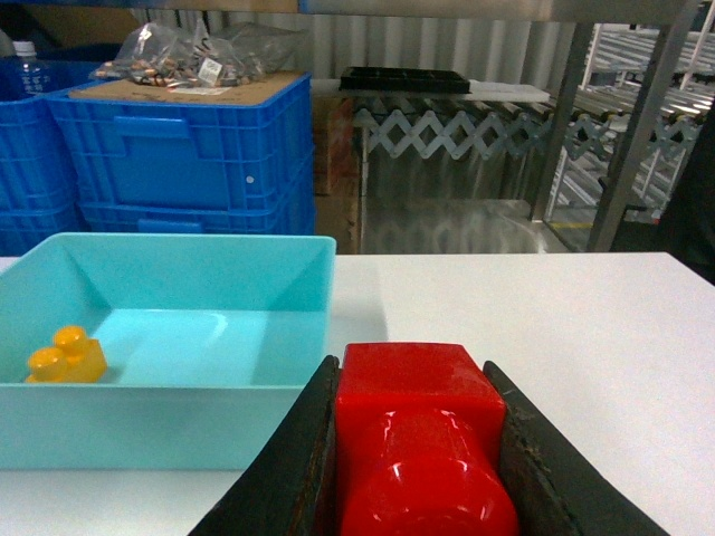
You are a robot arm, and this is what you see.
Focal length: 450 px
Depth estimate for the steel shelf @ (641, 113), please. [metres] Round it.
Answer: 0.94m
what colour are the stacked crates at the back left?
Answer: blue
Distance from camera to the spot @ (470, 134): does it exceed 1m?
Answer: yes
Can you tell how far the spot @ (420, 441) is from the camera? [metres] Round it.
Answer: 0.07m
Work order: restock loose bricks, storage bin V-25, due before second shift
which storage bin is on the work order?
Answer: V-25
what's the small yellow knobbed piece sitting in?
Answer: the open teal bin
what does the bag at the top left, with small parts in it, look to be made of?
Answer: It looks like clear plastic.
i need the depth for the spot at pixel (425, 310)
[metres] Round it.
Answer: 0.57m
